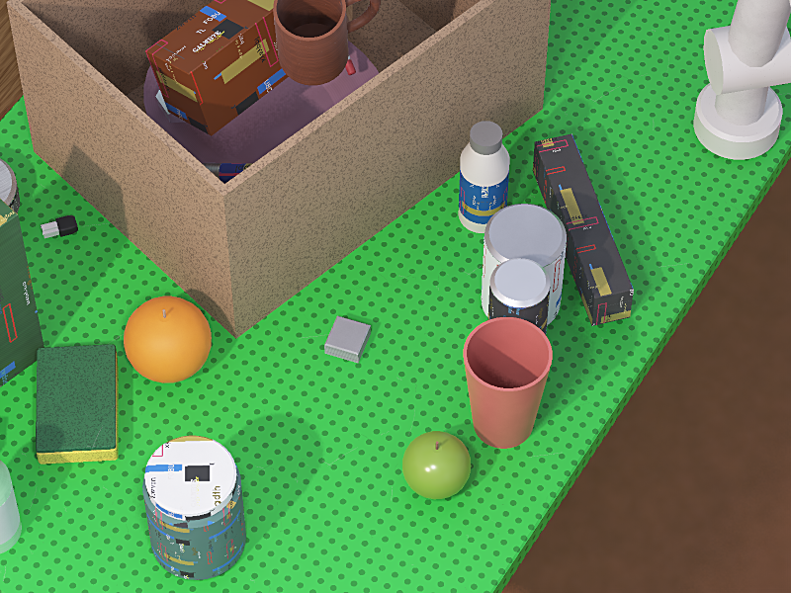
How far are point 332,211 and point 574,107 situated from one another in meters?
0.315

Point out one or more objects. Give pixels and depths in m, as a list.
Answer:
- cup (505,366): 2.338 m
- plug (60,226): 2.473 m

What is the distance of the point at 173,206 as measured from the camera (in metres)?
2.337

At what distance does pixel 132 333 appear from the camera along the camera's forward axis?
7.688 feet

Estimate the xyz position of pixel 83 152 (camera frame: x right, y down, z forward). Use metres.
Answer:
(-0.291, -0.134, 2.434)

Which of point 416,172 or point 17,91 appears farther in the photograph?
point 17,91

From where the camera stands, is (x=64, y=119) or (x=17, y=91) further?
(x=17, y=91)

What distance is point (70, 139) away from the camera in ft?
8.005

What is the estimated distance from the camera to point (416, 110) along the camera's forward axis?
2.384m

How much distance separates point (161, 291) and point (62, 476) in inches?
8.54

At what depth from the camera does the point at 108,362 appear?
2.368m

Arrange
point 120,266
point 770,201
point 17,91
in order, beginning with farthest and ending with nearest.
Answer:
point 770,201, point 17,91, point 120,266

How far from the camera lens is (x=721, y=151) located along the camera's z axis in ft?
8.286

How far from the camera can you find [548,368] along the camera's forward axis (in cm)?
226.0

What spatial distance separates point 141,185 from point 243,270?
125 mm

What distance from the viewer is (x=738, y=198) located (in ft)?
8.227

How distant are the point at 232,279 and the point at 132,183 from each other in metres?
0.136

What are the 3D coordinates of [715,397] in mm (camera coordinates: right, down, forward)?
(402, 127, 3278)
